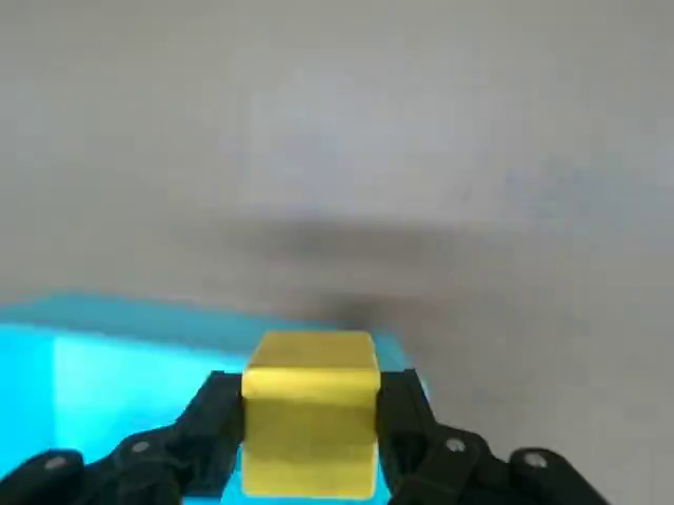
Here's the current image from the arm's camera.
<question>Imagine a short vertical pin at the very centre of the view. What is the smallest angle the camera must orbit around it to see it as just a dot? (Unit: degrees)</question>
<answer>11</answer>
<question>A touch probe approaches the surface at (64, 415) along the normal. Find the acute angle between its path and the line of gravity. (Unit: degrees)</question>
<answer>1</answer>
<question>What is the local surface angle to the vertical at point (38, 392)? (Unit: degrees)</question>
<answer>7</answer>
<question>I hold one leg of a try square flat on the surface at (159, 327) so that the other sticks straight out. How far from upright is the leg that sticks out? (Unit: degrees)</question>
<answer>85</answer>
